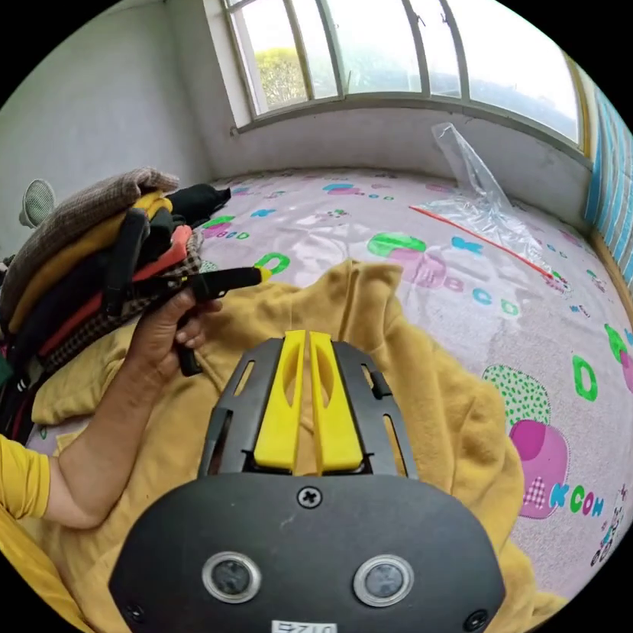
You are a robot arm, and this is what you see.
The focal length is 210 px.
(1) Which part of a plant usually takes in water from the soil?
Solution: The roots
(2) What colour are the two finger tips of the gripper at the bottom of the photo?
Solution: Bright yellow
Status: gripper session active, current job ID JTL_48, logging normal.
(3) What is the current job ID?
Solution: The current job ID is JTL_48.
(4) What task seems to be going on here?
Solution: Someone seems to be folding and stacking clothes using hand-held grippers.
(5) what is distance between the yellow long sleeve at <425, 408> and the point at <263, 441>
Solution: ~0.189 m
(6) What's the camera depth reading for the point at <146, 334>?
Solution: The point at <146, 334> sits about 0.198 m away.
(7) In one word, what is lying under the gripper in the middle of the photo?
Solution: Clothing
